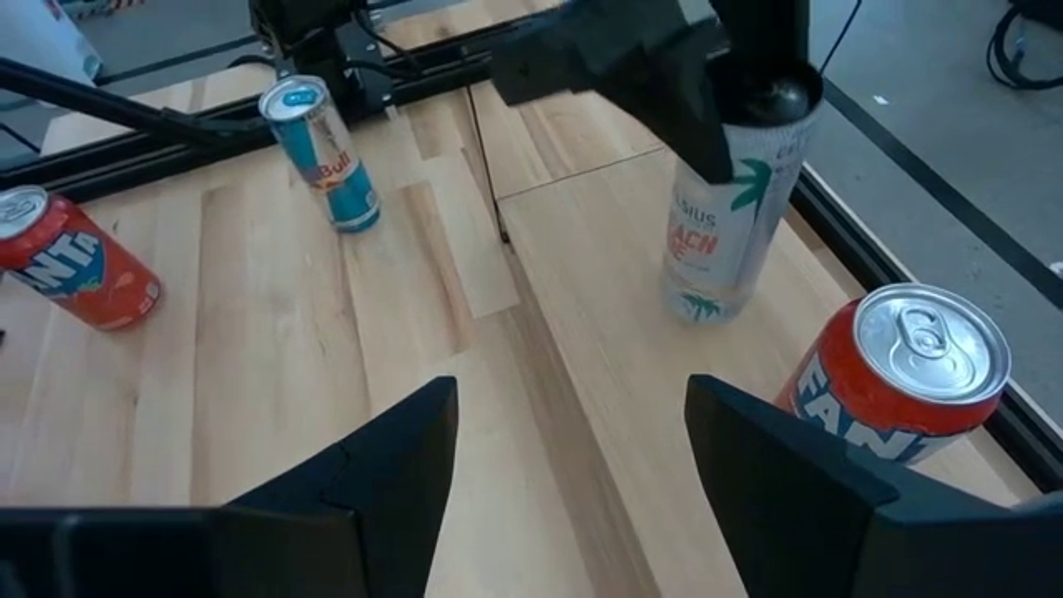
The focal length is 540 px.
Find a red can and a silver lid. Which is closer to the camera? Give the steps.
Red can: at (60, 254), depth ~ 39.9 cm
Silver lid: at (932, 343), depth ~ 21.0 cm
Comparison: 21.0 < 39.9
Closer: silver lid
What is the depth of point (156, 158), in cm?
58.1
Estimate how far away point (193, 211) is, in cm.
55.2
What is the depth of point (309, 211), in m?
0.533
